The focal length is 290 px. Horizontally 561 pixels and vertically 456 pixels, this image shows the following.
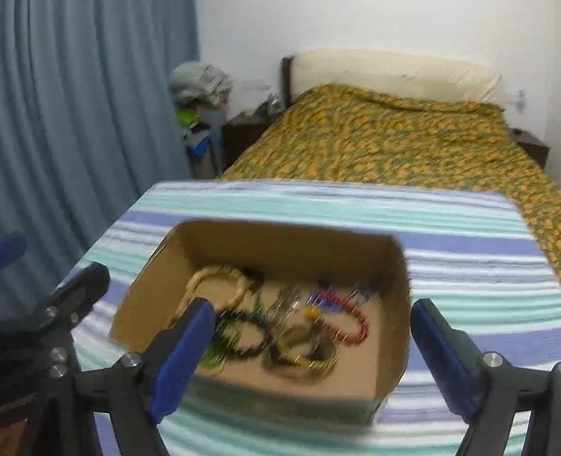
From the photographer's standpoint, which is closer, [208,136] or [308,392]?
[308,392]

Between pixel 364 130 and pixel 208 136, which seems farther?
pixel 208 136

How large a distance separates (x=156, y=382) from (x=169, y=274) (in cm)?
30.9

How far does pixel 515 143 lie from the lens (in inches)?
54.89

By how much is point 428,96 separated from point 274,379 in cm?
211.5

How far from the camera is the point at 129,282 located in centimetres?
42.3

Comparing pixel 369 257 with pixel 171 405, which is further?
pixel 369 257

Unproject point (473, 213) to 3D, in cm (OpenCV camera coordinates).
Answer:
(36.5, -2.5, 45.6)

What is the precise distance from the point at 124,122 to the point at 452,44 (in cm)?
234.9

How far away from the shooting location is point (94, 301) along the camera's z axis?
117 mm

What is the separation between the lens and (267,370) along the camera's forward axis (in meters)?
0.286

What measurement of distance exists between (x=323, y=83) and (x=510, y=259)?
192.9 centimetres

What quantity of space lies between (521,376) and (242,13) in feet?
8.501

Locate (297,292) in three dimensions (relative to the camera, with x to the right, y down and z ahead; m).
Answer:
(0.021, 0.085, 0.368)

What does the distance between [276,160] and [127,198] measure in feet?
3.141

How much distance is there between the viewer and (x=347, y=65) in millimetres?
1798

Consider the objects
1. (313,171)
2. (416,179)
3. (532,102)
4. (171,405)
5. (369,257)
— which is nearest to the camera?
(171,405)

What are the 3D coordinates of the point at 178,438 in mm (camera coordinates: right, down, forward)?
(-114, 219, 227)

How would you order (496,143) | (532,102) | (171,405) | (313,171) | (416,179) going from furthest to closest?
(532,102) → (496,143) → (313,171) → (416,179) → (171,405)

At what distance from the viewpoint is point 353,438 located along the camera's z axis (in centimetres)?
21.3

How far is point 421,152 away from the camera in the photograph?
55.26 inches

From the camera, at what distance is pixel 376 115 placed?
172.4 cm

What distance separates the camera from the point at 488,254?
36.8cm
